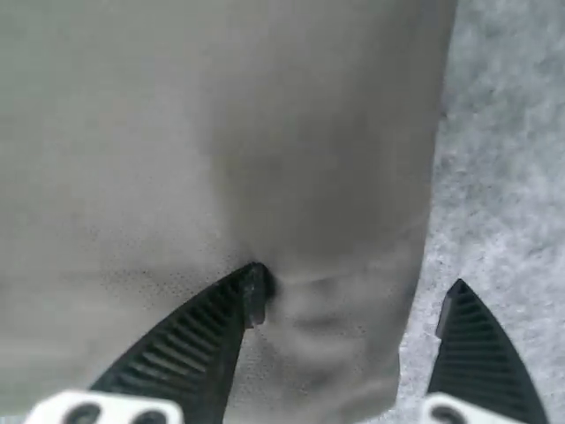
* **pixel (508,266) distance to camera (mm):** 137
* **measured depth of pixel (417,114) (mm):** 112
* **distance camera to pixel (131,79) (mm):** 106
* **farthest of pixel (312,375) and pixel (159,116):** pixel (312,375)
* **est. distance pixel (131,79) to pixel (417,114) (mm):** 79
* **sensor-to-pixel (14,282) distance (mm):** 130
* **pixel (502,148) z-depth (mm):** 119
